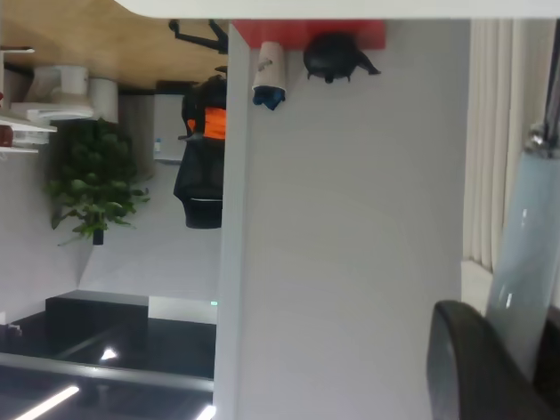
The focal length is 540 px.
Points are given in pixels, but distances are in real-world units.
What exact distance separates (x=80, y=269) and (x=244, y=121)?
6541 millimetres

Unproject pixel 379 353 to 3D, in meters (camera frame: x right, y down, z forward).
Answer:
(0.306, 0.442, 1.672)

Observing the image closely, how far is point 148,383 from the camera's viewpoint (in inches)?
230.91

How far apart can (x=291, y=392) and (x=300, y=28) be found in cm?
112.6

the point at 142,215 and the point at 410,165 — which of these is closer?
the point at 410,165

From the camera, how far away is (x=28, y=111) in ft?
21.02

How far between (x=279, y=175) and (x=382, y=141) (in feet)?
1.15

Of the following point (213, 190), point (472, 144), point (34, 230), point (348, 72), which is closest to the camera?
point (472, 144)

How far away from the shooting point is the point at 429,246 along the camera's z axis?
160.6cm

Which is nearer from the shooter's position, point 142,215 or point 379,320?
point 379,320

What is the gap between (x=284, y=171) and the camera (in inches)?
69.40

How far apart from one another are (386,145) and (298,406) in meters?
0.88

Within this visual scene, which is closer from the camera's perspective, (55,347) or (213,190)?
(213,190)

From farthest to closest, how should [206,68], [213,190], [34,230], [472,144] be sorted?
[34,230] > [206,68] > [213,190] > [472,144]

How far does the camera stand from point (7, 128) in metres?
2.90

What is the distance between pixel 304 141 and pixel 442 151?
42.4cm

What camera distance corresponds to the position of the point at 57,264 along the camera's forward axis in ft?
23.68

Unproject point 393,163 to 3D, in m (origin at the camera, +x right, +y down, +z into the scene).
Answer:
(0.339, -0.141, 1.635)

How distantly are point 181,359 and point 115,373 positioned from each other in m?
0.92

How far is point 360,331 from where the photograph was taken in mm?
1687

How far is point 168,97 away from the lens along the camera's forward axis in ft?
23.32

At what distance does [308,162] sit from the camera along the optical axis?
5.682 feet

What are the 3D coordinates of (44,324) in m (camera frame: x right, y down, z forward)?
(-2.997, 1.464, 7.040)
